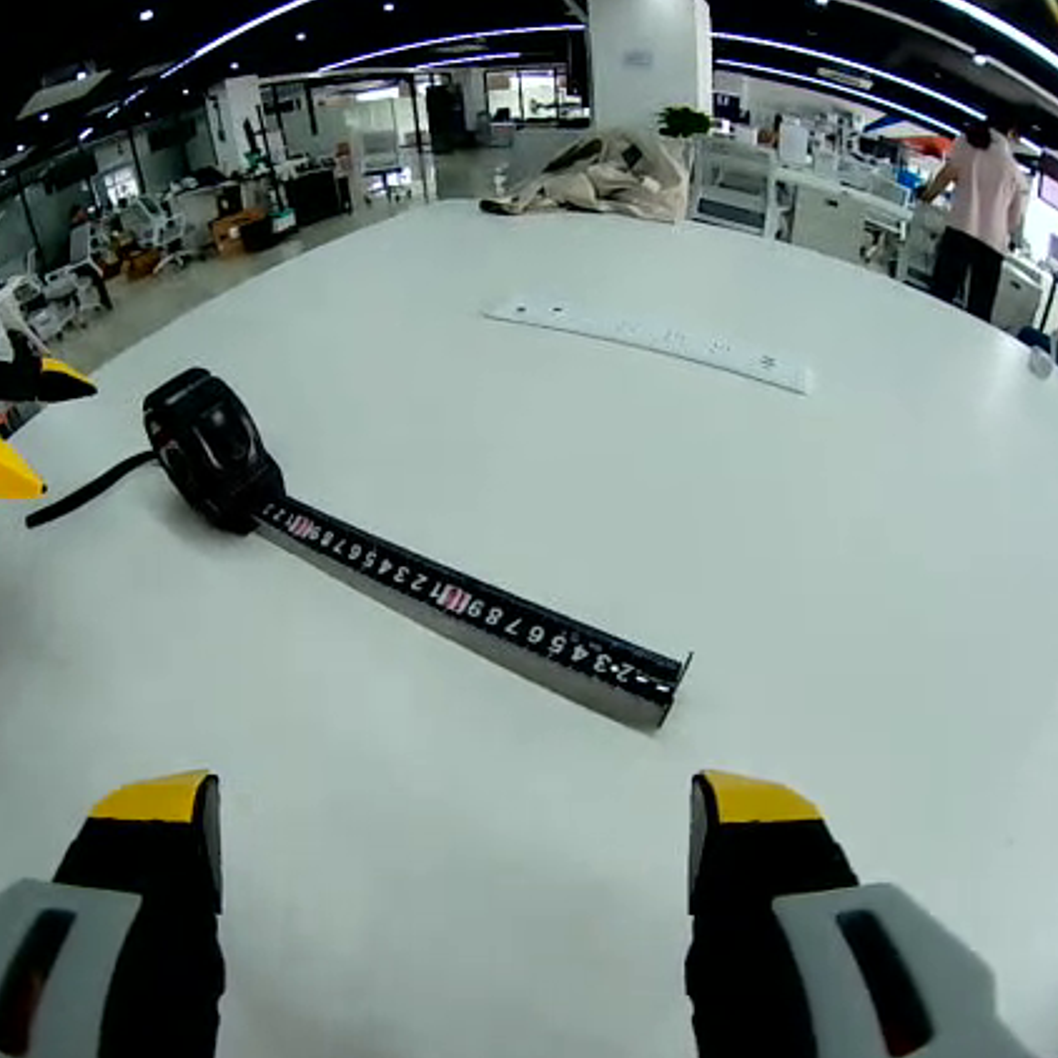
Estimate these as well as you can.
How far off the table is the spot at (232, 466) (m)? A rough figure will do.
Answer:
It's 0.04 m up.
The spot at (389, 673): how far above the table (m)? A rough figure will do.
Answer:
It's 0.00 m up.
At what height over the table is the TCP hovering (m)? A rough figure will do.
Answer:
I'd estimate 0.06 m.
